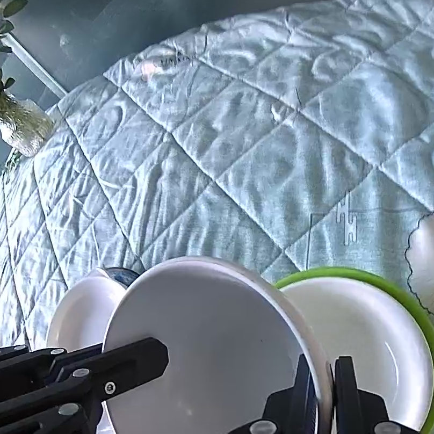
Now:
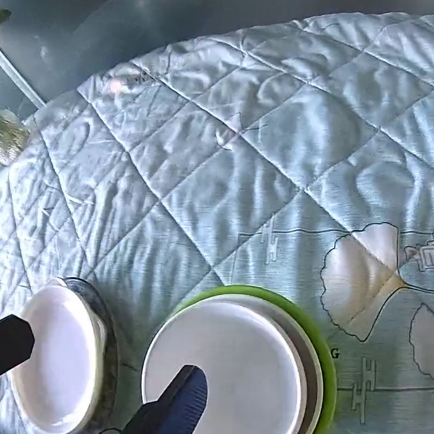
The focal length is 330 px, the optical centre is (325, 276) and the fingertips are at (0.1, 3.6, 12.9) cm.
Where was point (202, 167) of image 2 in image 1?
[260, 144]
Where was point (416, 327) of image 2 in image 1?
out of view
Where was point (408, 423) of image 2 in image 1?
out of view
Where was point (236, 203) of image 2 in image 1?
[304, 181]
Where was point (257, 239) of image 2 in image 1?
[332, 218]
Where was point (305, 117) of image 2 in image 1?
[368, 93]
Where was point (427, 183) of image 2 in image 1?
out of view
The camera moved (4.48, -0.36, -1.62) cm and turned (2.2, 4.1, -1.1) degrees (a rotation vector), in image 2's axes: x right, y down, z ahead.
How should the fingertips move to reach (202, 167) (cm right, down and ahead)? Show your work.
In image 1: (260, 144)
Lens distortion: too large to triangulate
Estimated depth: about 30.3 cm
Right of the camera: about -12.4 cm
Down from the camera: about -10.9 cm
From the fingertips = (right, down, depth) - fingertips = (-12.4, -10.9, 30.3) - (0.1, 3.6, 12.9) = (-12.5, -14.5, 17.4) cm
Would closing now pinch that exact spot? no
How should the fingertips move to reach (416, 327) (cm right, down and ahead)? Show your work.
In image 1: out of view, so can't triangulate
Estimated depth: about 23.1 cm
Right of the camera: about 6.6 cm
Down from the camera: about 3.7 cm
From the fingertips = (right, down, depth) - fingertips = (6.6, 3.7, 23.1) - (0.1, 3.6, 12.9) = (6.5, 0.1, 10.2) cm
Would closing now pinch that exact spot? no
